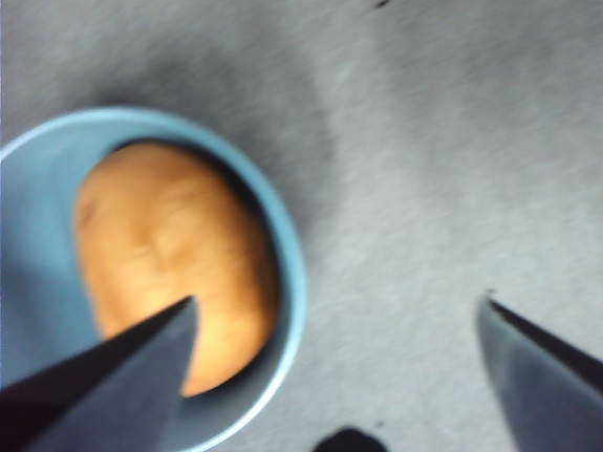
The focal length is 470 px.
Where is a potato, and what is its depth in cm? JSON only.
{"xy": [173, 259], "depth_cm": 15.5}
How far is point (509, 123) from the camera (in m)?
0.206
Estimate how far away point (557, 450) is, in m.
0.095
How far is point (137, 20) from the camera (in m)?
0.202
